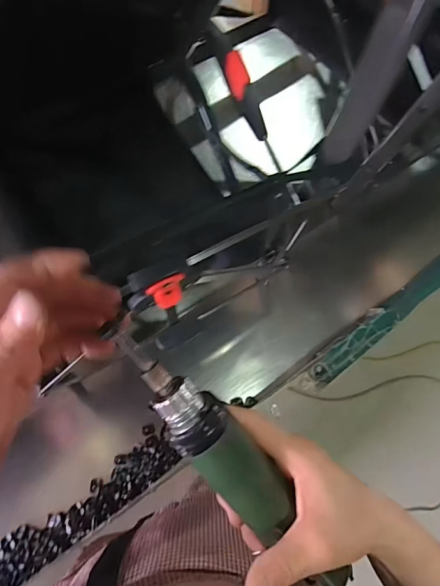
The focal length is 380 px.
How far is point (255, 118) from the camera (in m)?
0.391
